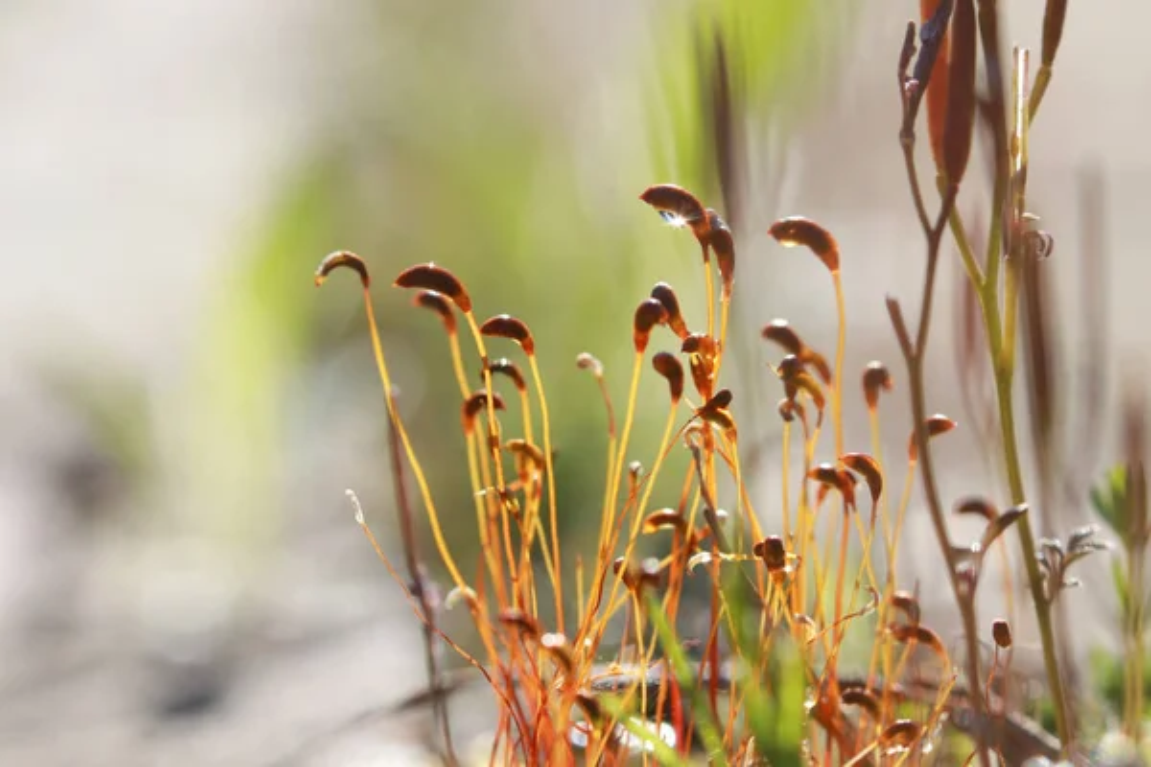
(1) Is the plant stem at column 1031, row 553 at less than 4 inches from the camera? (yes/no)
Solution: yes
(2) From this vantage point, how far off is the brown spore capsule at column 722, row 250? I need it in inches.
Solution: 3 inches
(3) How far into the scene is the spot at column 956, row 125, counting from the camera? I need it in inches.
Solution: 3 inches
